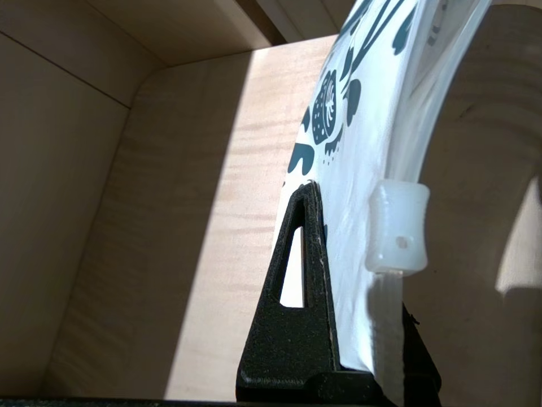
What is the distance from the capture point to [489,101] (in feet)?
0.640

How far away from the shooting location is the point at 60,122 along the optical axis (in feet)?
1.058

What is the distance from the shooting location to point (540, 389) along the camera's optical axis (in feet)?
0.550

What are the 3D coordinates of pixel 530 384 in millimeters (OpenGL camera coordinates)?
(123, -85, -164)

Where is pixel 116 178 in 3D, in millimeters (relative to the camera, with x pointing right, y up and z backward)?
(-145, 23, -352)

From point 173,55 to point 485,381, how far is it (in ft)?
1.118

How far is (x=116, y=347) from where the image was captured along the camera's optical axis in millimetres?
288

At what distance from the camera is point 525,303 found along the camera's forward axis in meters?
0.169

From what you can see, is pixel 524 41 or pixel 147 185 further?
pixel 147 185

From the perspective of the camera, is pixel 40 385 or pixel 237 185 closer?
pixel 237 185

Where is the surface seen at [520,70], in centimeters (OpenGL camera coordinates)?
(13.8, 7.3, -19.5)

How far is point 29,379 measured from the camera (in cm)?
32.1

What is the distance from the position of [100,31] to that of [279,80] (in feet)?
0.569

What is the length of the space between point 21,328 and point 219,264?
0.194 meters

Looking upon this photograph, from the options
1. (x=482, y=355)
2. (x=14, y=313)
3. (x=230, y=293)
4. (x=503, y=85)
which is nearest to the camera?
(x=482, y=355)

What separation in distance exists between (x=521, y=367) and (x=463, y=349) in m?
0.026

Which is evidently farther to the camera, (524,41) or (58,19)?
(58,19)

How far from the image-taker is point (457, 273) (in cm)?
17.9

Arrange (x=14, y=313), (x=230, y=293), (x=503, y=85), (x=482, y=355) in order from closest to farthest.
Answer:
(x=482, y=355) → (x=503, y=85) → (x=230, y=293) → (x=14, y=313)

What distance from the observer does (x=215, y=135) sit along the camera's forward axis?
0.297m

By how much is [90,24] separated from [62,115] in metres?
0.082

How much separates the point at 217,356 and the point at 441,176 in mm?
177

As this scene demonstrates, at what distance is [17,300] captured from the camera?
309 mm
